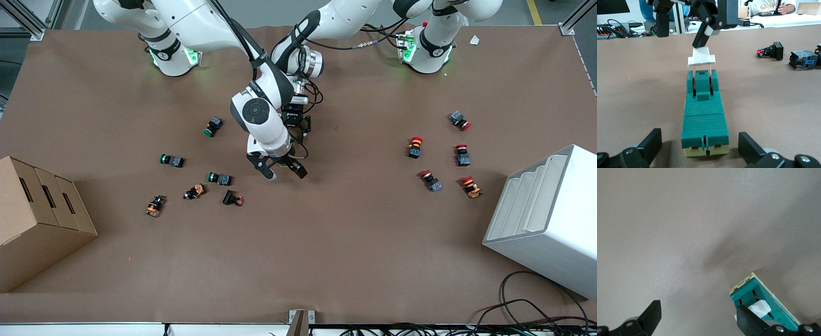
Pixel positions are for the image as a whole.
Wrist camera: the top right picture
Question: Compare the white lever at 701,57 with the load switch at 703,112: which one is closer to the camera?
Answer: The load switch

Question: does the camera sit more than 40 cm from the spot at 607,76
Reply YES or NO.
Answer: NO

Question: depth of the spot at 701,132
No need to be exact.
Answer: 12 cm

Question: Can you tell if the spot at 628,63 is more than 20 cm away from the camera? Reply YES or NO.
Answer: YES

Question: i need the depth for the spot at 769,78
No need to be exact.
Answer: 26 cm

Question: Checking: how far is the spot at 618,111 from my camera right now? No need to be exact.
Answer: 20 cm

Question: camera to the spot at 814,115 distance pls
No need to be exact.
Answer: 17 cm

Question: What's the 3D distance the white lever at 701,57 to the load switch at 703,112? No need to be exact.
Answer: 9 cm

